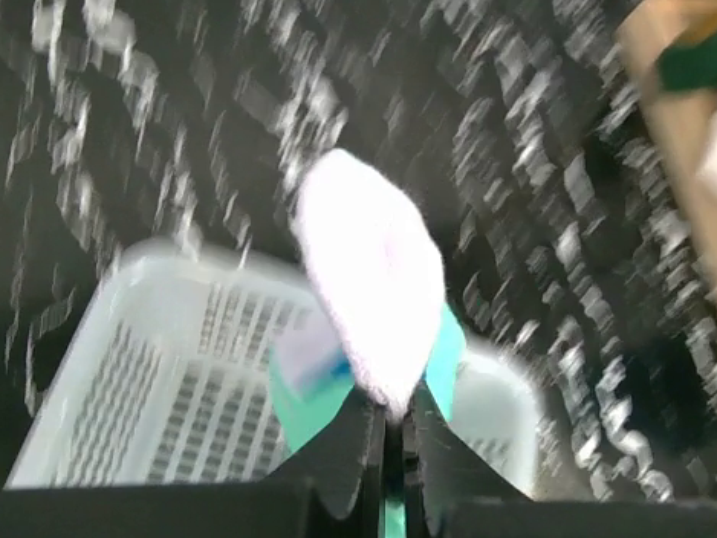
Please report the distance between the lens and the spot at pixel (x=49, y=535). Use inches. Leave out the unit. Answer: 1.3
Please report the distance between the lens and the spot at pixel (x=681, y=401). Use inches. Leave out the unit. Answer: 19.8
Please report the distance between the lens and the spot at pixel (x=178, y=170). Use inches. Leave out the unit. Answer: 18.0
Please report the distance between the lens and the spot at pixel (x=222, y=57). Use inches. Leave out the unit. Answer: 19.5
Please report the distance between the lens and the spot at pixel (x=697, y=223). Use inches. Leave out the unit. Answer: 22.4
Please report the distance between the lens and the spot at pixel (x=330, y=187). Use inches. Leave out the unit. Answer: 5.4
